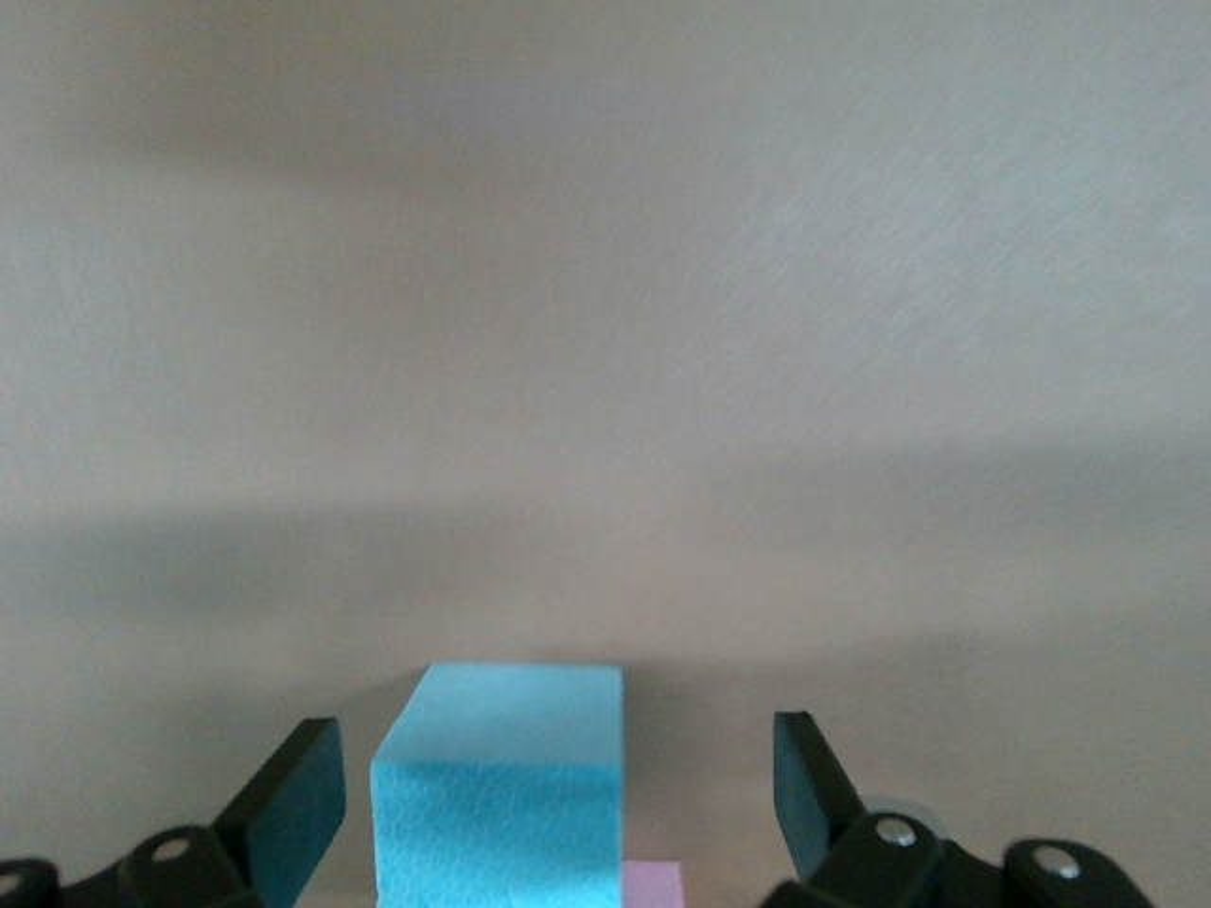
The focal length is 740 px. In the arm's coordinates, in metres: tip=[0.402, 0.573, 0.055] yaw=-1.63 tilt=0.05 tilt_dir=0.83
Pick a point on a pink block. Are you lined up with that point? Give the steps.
Pink block: at (649, 880)
Spot straight below the gripper: (580, 635)
Gap right in the picture ≈ 0.021 m
Gap up in the picture ≈ -0.078 m
Picture right, in the arm's axes = (cos(yaw), sin(yaw)) = (cos(-1.63), sin(-1.63)) = (-0.059, -0.998)
Picture up, in the arm's axes = (-sin(yaw), cos(yaw)) = (0.998, -0.059)
Move = gap right × picture right + gap up × picture up = 0.021 × (-0.059, -0.998) + (-0.078) × (0.998, -0.059) = (-0.079, -0.016) m
Goal = tip + move = (0.402, 0.573) + (-0.079, -0.016) = (0.323, 0.557) m
Distance to move = √((-0.079)² + (-0.016)²) = 0.081 m
Lined up (within 0.02 m)? 0.081 ≥ 0.02, so no
